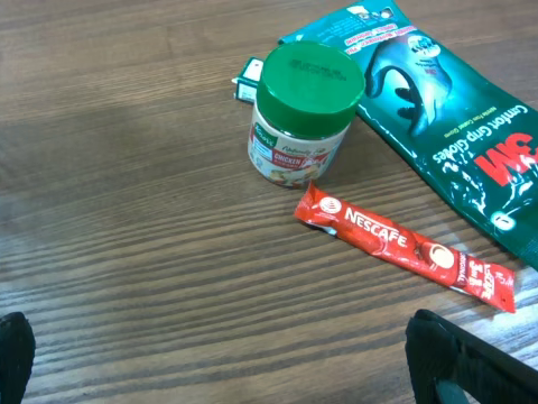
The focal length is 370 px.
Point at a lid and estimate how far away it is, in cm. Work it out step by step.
Pixel: (312, 84)
Edge pixels: (261, 76), (357, 104)
Size in the image = √((357 - 261)² + (104 - 76)²) = 100 px
Actual size ≈ 6.0 cm
Depth = focal length × actual size / size in the image = 370 × 6.0 / 100 = 22.2 cm
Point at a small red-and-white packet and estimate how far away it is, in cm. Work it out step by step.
Pixel: (383, 239)
Edge pixels: (300, 201), (512, 293)
Size in the image = √((512 - 300)² + (293 - 201)²) = 231 px
Actual size ≈ 15.2 cm
Depth = focal length × actual size / size in the image = 370 × 15.2 / 231 = 24.3 cm
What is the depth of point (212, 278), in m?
0.246
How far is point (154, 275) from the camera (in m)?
0.246
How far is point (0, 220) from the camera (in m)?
0.263
